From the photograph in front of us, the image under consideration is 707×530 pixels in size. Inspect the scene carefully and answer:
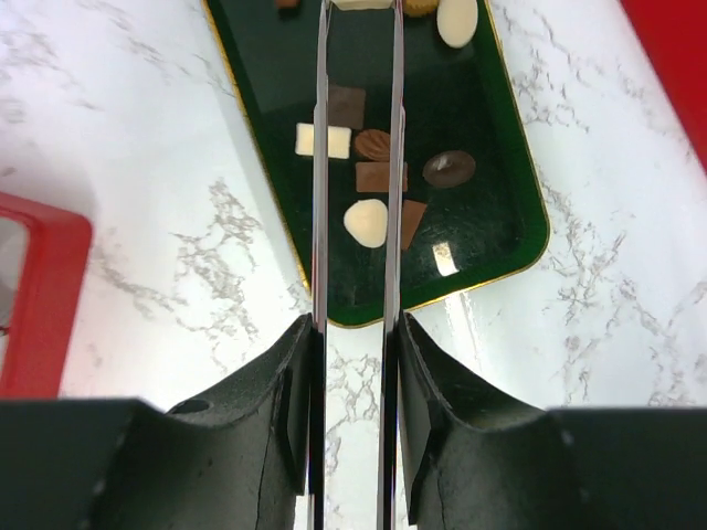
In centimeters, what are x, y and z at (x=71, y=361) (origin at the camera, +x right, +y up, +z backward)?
(-22.4, -7.4, -33.2)

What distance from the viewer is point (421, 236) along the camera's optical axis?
330mm

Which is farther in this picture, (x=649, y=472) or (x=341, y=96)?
(x=341, y=96)

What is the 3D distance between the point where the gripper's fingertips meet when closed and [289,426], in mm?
67

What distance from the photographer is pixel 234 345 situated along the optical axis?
337mm

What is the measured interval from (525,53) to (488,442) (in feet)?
1.130

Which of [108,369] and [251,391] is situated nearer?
[251,391]

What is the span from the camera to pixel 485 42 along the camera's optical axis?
303 mm

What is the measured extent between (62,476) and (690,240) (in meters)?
0.427

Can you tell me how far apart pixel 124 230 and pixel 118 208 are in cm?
1.7

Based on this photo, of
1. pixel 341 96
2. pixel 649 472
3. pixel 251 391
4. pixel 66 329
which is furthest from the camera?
pixel 66 329

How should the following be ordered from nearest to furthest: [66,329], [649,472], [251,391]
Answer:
1. [649,472]
2. [251,391]
3. [66,329]

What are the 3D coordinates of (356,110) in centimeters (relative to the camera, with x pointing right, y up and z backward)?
(-0.3, 10.7, -29.8)

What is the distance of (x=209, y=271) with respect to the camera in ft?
1.078

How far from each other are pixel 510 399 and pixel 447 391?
11mm

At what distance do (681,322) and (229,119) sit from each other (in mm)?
394

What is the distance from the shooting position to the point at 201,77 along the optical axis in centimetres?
31.0

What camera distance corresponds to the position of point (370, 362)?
13.57 inches

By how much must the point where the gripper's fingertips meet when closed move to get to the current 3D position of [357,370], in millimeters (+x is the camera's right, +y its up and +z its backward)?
(0, -64, -196)

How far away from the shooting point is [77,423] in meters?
0.034

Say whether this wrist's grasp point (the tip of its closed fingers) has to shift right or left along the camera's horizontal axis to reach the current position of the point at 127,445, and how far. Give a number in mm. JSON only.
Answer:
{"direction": "left", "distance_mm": 16}

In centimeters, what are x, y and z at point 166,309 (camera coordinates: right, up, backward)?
(-14.8, -3.3, -33.1)

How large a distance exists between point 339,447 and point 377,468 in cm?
3.7

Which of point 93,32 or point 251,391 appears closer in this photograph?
point 251,391

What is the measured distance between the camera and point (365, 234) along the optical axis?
12.14 inches

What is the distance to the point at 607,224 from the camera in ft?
1.114

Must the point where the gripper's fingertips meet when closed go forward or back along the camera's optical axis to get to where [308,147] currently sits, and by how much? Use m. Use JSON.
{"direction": "forward", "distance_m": 0.151}
